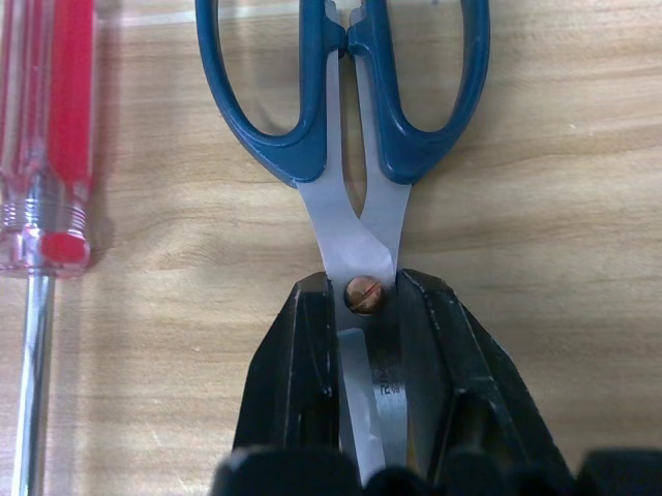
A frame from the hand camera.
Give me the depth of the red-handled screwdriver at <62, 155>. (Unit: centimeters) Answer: 11.5 centimeters.
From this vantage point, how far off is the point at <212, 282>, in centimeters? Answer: 11.5 centimeters.
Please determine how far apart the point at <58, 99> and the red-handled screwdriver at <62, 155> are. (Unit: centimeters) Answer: 1.7 centimeters.
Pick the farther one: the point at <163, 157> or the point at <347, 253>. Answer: The point at <163, 157>.
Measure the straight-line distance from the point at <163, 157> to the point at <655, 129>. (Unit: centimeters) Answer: 14.2 centimeters.
